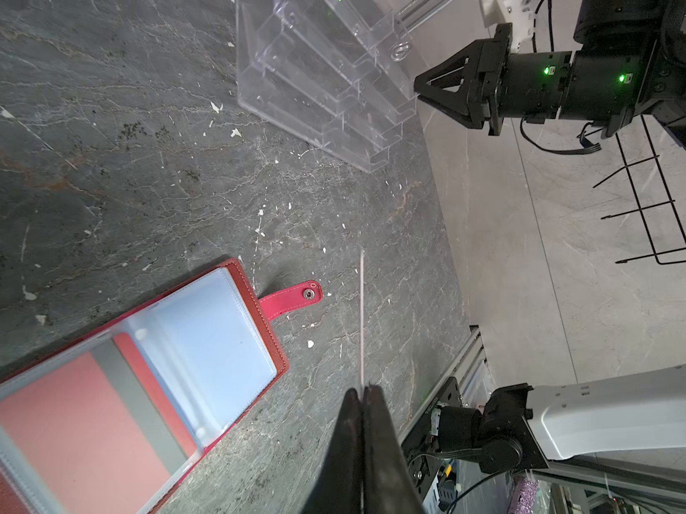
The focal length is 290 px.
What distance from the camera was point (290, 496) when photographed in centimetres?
25.3

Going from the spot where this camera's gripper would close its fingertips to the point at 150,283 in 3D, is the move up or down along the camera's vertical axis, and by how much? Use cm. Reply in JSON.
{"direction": "up", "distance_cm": 3.0}

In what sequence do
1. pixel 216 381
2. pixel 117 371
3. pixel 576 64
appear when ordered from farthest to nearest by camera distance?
pixel 576 64 → pixel 216 381 → pixel 117 371

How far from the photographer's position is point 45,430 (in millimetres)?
156

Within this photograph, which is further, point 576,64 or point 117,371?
point 576,64

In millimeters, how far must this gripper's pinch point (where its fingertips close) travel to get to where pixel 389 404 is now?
312

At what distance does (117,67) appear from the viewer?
210 mm

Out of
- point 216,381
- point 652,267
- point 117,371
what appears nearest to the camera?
point 117,371

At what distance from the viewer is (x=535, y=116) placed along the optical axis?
0.893 ft

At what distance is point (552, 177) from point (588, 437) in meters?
0.455

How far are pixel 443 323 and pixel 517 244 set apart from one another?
25.2cm

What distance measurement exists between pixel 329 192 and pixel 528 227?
481mm

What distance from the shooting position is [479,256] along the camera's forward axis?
66.7 centimetres

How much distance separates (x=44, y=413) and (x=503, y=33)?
409 mm

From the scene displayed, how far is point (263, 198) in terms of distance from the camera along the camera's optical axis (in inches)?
11.17

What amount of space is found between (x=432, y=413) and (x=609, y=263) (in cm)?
44.0

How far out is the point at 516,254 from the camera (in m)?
0.616

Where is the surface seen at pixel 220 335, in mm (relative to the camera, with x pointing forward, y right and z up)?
(223, -89, -53)

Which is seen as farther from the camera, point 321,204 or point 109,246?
point 321,204

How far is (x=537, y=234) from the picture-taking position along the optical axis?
0.585 m

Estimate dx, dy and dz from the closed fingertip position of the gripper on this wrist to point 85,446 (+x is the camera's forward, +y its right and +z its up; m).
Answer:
(0.069, -0.139, -0.045)

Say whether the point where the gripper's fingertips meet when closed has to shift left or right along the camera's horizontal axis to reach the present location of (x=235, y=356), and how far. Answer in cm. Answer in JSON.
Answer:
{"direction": "left", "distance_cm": 8.7}

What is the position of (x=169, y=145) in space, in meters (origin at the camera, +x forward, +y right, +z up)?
(0.227, -0.132, 0.080)

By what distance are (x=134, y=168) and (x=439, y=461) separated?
48.9cm

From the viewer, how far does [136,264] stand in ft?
0.660

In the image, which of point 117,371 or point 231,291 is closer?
point 117,371

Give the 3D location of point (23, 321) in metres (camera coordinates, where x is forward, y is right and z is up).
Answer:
(0.162, -0.163, -0.031)
